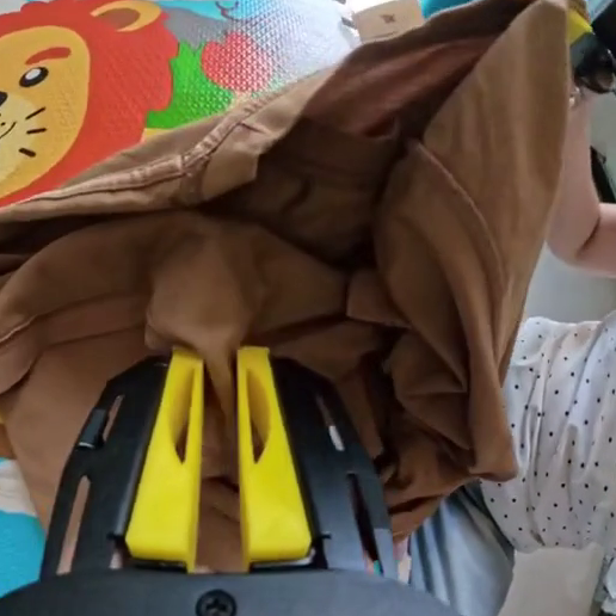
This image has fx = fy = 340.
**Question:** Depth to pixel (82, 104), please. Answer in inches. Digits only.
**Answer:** 9.8

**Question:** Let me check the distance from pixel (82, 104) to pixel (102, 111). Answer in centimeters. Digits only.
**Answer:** 2.5

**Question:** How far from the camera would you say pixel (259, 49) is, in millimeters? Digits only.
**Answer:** 332

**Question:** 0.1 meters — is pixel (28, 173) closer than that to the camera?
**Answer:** No.

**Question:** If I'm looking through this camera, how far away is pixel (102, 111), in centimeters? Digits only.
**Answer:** 25.5

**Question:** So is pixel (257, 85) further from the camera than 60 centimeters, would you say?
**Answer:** No.

